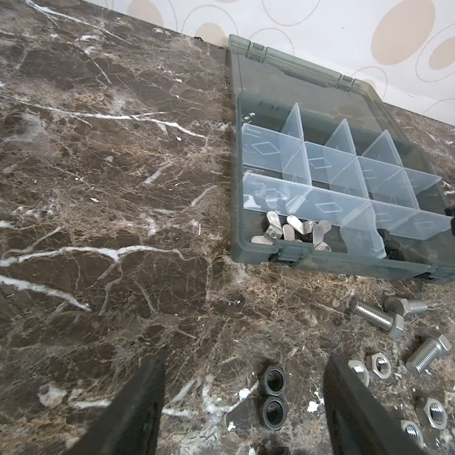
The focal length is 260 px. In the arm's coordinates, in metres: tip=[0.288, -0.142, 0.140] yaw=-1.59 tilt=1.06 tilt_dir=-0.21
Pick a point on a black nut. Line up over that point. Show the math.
Black nut: pixel (272, 380)
Where the gripper would land: (188, 384)
Offset right in the picture ≈ 0.070 m
Offset up in the picture ≈ 0.003 m
Picture right, in the arm's axes = (cos(yaw), sin(yaw)) = (cos(-1.59), sin(-1.59)) = (-0.019, -1.000)
Picture up, in the arm's axes = (-sin(yaw), cos(yaw)) = (1.000, -0.019)
Move = offset right × picture right + offset up × picture up = 0.070 × (-0.019, -1.000) + 0.003 × (1.000, -0.019) = (0.002, -0.070) m
Target = tip + move = (0.288, -0.142) + (0.002, -0.070) = (0.290, -0.212) m
Length of the move = √(0.002² + (-0.070)²) = 0.070 m
Lined up before moving (within 0.02 m)? 0.070 ≥ 0.02, so no
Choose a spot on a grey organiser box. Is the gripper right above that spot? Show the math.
Grey organiser box: pixel (325, 160)
Where the gripper would land: (188, 384)
Offset right in the picture ≈ 0.137 m
Offset up in the picture ≈ 0.226 m
Picture right, in the arm's axes = (cos(yaw), sin(yaw)) = (cos(-1.59), sin(-1.59)) = (-0.019, -1.000)
Picture up, in the arm's axes = (-sin(yaw), cos(yaw)) = (1.000, -0.019)
Move = offset right × picture right + offset up × picture up = 0.137 × (-0.019, -1.000) + 0.226 × (1.000, -0.019) = (0.223, -0.141) m
Target = tip + move = (0.288, -0.142) + (0.223, -0.141) = (0.511, -0.283) m
Length of the move = √(0.223² + (-0.141)²) = 0.264 m
Lined up (within 0.02 m)? 0.264 ≥ 0.02, so no
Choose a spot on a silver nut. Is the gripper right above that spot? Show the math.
Silver nut: pixel (429, 408)
Where the gripper would land: (188, 384)
Offset right in the picture ≈ 0.227 m
Offset up in the picture ≈ -0.018 m
Picture right, in the arm's axes = (cos(yaw), sin(yaw)) = (cos(-1.59), sin(-1.59)) = (-0.019, -1.000)
Picture up, in the arm's axes = (-sin(yaw), cos(yaw)) = (1.000, -0.019)
Move = offset right × picture right + offset up × picture up = 0.227 × (-0.019, -1.000) + (-0.018) × (1.000, -0.019) = (-0.022, -0.227) m
Target = tip + move = (0.288, -0.142) + (-0.022, -0.227) = (0.266, -0.369) m
Length of the move = √((-0.022)² + (-0.227)²) = 0.228 m
Lined up (within 0.02 m)? 0.228 ≥ 0.02, so no
